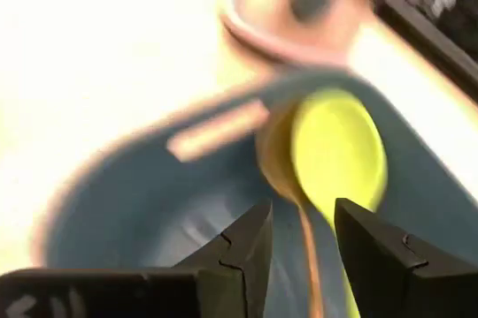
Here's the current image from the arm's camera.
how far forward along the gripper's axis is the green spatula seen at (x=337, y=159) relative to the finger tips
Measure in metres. Close to 0.04 m.
